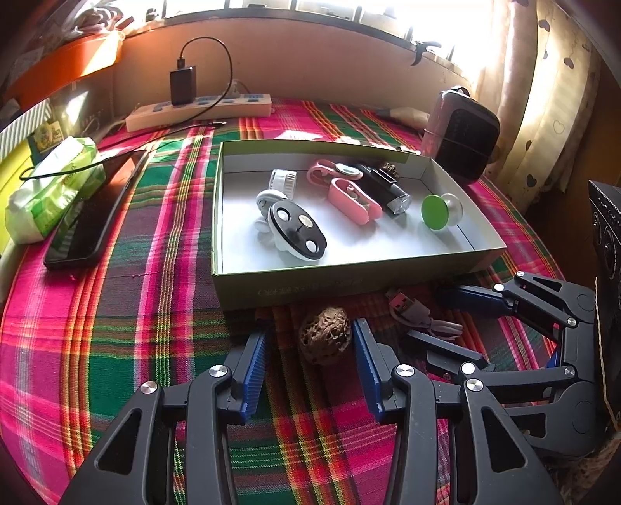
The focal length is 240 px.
The walnut @ 324,337 and the box @ 264,282 sit about 0.039 m from each other.
The walnut @ 324,337 has a width of 0.028 m.
